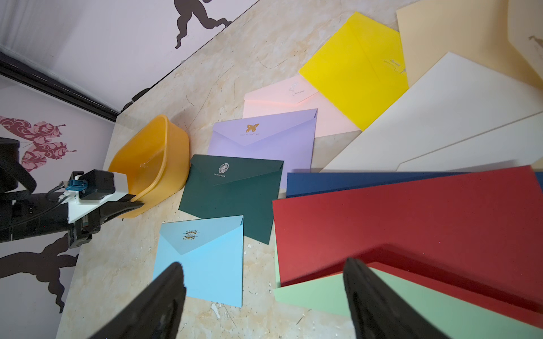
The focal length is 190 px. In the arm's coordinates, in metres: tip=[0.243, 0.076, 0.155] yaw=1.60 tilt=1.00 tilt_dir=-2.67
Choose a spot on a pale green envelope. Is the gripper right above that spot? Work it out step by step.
Pale green envelope: pixel (464, 320)
Going straight down, the gripper lands at: (337, 261)
Error right in the image ≈ 0.089 m
Error up in the image ≈ -0.037 m
Image right, in the arm's axes = (cos(yaw), sin(yaw)) = (cos(1.60), sin(1.60)) = (-0.029, 1.000)
Image up, in the arm's axes = (-sin(yaw), cos(yaw)) = (-1.000, -0.029)
Move = error right × image right + error up × image up = 0.089 × (-0.029, 1.000) + (-0.037) × (-1.000, -0.029) = (0.034, 0.090) m
New position = tip + move = (0.243, 0.076) + (0.034, 0.090) = (0.277, 0.166) m
Distance to move = √(0.034² + 0.090²) = 0.096 m
Lined up (within 0.02 m)? 0.096 ≥ 0.02, so no
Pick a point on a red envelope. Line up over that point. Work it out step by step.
Red envelope: pixel (455, 231)
Going straight down, the gripper lands at: (337, 261)
Error right in the image ≈ 0.099 m
Error up in the image ≈ 0.023 m
Image right, in the arm's axes = (cos(yaw), sin(yaw)) = (cos(1.60), sin(1.60)) = (-0.029, 1.000)
Image up, in the arm's axes = (-sin(yaw), cos(yaw)) = (-1.000, -0.029)
Move = error right × image right + error up × image up = 0.099 × (-0.029, 1.000) + 0.023 × (-1.000, -0.029) = (-0.026, 0.098) m
New position = tip + move = (0.243, 0.076) + (-0.026, 0.098) = (0.217, 0.174) m
Distance to move = √((-0.026)² + 0.098²) = 0.101 m
Lined up before moving (within 0.02 m)? 0.101 ≥ 0.02, so no
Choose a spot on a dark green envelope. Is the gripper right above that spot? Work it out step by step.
Dark green envelope: pixel (232, 186)
Going straight down, the gripper lands at: (337, 261)
Error right in the image ≈ -0.161 m
Error up in the image ≈ 0.102 m
Image right, in the arm's axes = (cos(yaw), sin(yaw)) = (cos(1.60), sin(1.60)) = (-0.029, 1.000)
Image up, in the arm's axes = (-sin(yaw), cos(yaw)) = (-1.000, -0.029)
Move = error right × image right + error up × image up = -0.161 × (-0.029, 1.000) + 0.102 × (-1.000, -0.029) = (-0.097, -0.164) m
New position = tip + move = (0.243, 0.076) + (-0.097, -0.164) = (0.146, -0.088) m
Distance to move = √((-0.097)² + (-0.164)²) = 0.191 m
Lined up (within 0.02 m)? 0.191 ≥ 0.02, so no
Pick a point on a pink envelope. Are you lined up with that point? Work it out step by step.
Pink envelope: pixel (291, 94)
Going straight down, the gripper lands at: (337, 261)
Error right in the image ≈ -0.043 m
Error up in the image ≈ 0.228 m
Image right, in the arm's axes = (cos(yaw), sin(yaw)) = (cos(1.60), sin(1.60)) = (-0.029, 1.000)
Image up, in the arm's axes = (-sin(yaw), cos(yaw)) = (-1.000, -0.029)
Move = error right × image right + error up × image up = -0.043 × (-0.029, 1.000) + 0.228 × (-1.000, -0.029) = (-0.227, -0.050) m
New position = tip + move = (0.243, 0.076) + (-0.227, -0.050) = (0.016, 0.026) m
Distance to move = √((-0.227)² + (-0.050)²) = 0.232 m
Lined up (within 0.02 m)? 0.232 ≥ 0.02, so no
